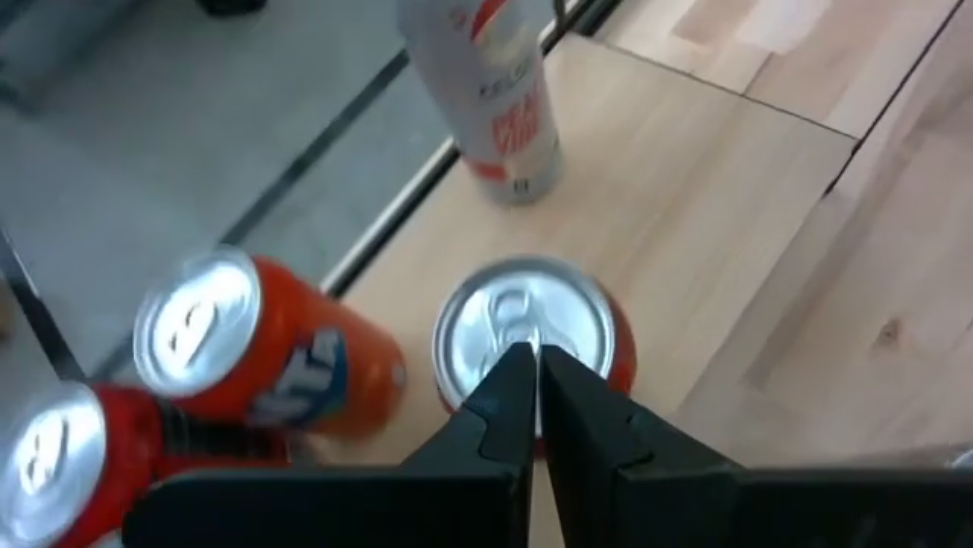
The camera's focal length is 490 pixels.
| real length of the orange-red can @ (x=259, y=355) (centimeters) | 12 |
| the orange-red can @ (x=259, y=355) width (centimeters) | 6 |
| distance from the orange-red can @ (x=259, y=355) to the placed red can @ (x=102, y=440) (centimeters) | 6 |
